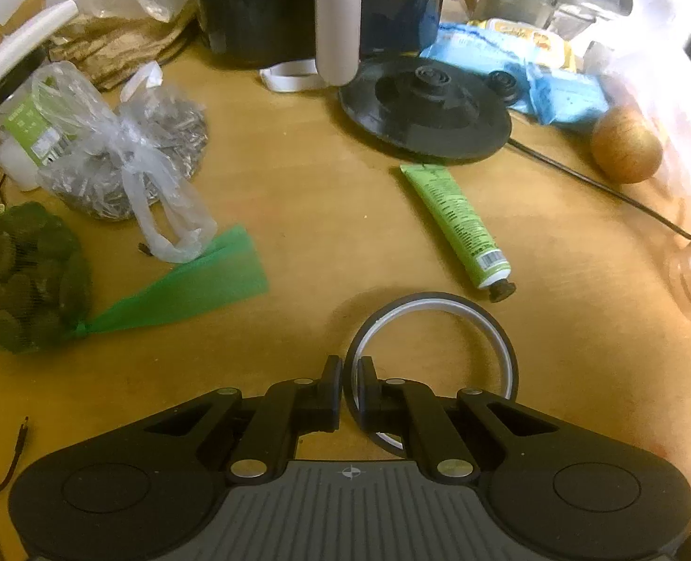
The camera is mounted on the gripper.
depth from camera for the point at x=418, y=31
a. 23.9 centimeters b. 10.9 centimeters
a
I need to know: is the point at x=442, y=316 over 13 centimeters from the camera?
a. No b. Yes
b
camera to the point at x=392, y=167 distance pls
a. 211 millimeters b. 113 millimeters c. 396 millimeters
a
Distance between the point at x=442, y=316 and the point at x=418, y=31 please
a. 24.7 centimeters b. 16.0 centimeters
a
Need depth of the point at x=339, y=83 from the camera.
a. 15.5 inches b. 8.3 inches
b
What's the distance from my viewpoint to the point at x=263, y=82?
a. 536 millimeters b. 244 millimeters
b
